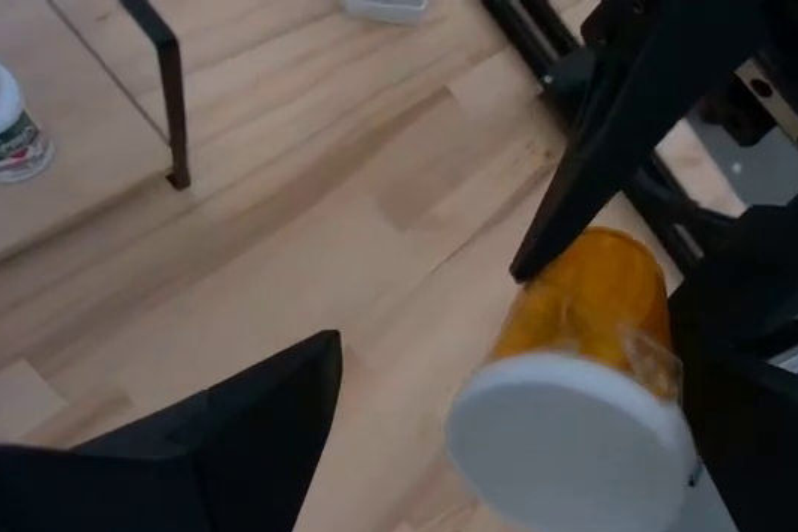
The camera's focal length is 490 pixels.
> Seen by the camera, which item is not farther right, the white cap @ (570,444) or the white bottle @ (20,150)? Return JSON.
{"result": "the white bottle"}
> Suppose you skip the white cap @ (570,444) except when it is nearer the camera than the white bottle @ (20,150). Do you skip the white cap @ (570,444)? Return JSON.
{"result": "no"}
> Suppose a depth-based mist overlay is applied to the picture. Which of the white bottle @ (20,150) or the white cap @ (570,444) would be hidden less by the mist? Return JSON.
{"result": "the white cap"}
> If I push the white bottle @ (20,150) from its left side, will it move away from the centre or toward the centre of the photo? Return JSON.
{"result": "toward the centre"}
